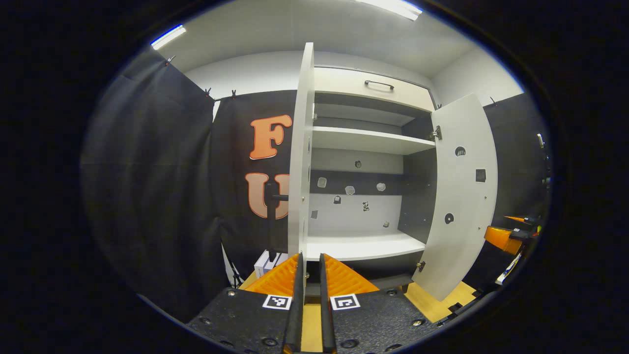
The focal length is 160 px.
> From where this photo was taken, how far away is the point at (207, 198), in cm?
I'd say 81.1 centimeters.
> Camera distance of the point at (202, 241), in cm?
It's 71.8 centimeters away.
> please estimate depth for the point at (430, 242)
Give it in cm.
Looks like 42.7 centimeters.
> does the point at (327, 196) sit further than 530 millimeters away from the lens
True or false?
True.
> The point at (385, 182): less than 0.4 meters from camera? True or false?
False.
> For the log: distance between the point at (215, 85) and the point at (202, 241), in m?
Best guess: 1.298 meters.
